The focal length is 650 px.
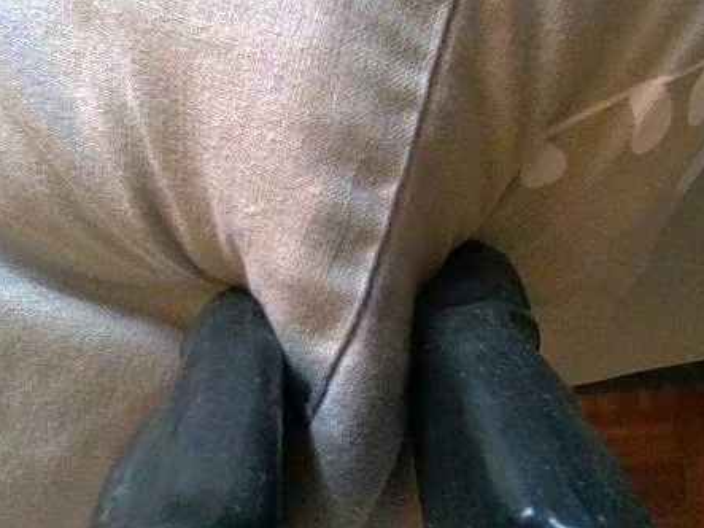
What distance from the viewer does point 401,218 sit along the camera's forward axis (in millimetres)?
71

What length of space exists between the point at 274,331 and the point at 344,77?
0.030m

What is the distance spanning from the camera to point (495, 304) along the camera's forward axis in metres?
0.075

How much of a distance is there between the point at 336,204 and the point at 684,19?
0.182ft

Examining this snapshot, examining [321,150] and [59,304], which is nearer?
[321,150]

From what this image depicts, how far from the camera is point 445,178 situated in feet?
0.245

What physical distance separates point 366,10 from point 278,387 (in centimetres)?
4.1

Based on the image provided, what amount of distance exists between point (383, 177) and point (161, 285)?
1.68 inches

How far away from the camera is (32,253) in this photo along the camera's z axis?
0.317 feet

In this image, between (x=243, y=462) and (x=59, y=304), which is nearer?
(x=243, y=462)

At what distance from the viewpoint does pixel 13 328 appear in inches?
3.87

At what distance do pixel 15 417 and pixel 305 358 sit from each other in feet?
0.203

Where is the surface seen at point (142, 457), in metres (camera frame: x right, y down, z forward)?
(-0.020, 0.018, 0.059)

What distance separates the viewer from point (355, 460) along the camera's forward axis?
0.240 feet

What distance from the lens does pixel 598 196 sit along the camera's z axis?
97 millimetres

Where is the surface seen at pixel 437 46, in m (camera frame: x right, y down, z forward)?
(0.009, -0.023, 0.069)

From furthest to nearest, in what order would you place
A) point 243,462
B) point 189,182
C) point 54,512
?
point 54,512
point 189,182
point 243,462

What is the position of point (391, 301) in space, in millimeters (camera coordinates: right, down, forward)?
(4, 4, 72)

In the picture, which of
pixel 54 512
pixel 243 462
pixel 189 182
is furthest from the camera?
pixel 54 512

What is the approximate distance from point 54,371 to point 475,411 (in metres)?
0.072

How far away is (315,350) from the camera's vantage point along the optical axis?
7.2cm

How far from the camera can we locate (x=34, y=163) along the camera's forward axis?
0.088m

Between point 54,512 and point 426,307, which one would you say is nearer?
point 426,307
